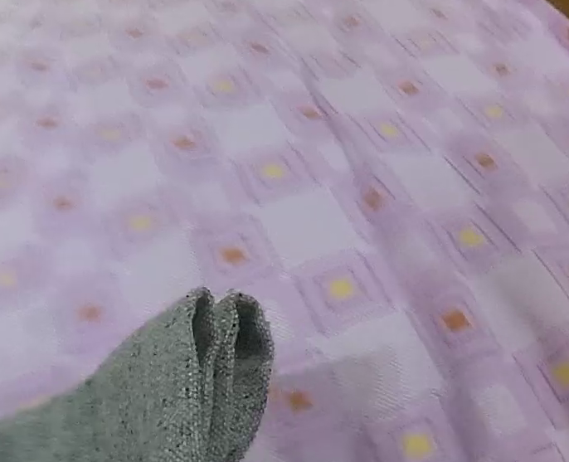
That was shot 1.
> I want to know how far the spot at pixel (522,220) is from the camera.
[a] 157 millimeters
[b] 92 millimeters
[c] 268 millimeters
c
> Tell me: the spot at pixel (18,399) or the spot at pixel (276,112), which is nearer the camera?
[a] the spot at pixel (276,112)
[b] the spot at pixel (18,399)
b
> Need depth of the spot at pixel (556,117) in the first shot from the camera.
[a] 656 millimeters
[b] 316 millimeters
b
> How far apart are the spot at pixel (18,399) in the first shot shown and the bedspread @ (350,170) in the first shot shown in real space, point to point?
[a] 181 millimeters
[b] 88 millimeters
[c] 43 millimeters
a
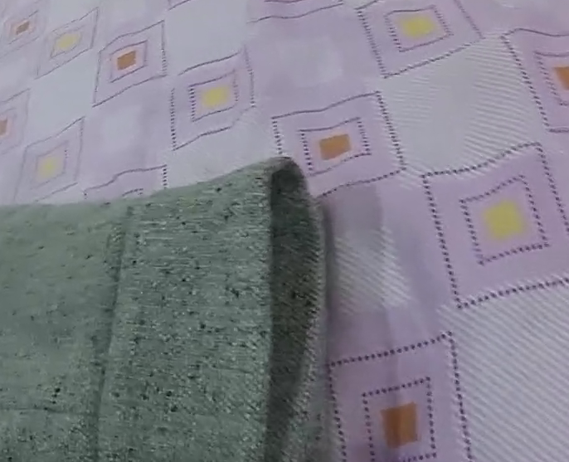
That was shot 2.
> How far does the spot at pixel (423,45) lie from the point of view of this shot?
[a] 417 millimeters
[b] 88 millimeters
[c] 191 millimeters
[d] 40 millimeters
c
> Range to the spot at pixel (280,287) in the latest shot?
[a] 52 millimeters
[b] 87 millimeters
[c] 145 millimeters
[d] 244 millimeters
c
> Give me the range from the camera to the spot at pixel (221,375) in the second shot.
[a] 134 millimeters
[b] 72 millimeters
a
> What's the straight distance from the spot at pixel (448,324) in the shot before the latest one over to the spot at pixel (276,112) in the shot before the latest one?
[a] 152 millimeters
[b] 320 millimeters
a
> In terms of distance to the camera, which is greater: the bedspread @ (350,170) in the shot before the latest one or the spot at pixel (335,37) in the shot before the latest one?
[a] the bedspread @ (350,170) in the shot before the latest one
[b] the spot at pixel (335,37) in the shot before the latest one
b
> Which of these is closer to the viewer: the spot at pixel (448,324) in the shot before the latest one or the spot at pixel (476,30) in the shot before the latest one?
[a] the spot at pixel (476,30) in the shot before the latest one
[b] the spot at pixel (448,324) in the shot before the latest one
b
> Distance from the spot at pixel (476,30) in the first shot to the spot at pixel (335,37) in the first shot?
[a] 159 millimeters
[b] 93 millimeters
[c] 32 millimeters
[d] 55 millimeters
b
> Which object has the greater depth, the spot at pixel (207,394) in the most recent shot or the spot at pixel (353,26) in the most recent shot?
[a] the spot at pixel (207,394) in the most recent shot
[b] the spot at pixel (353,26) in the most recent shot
b
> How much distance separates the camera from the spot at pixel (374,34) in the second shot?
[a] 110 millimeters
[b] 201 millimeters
b
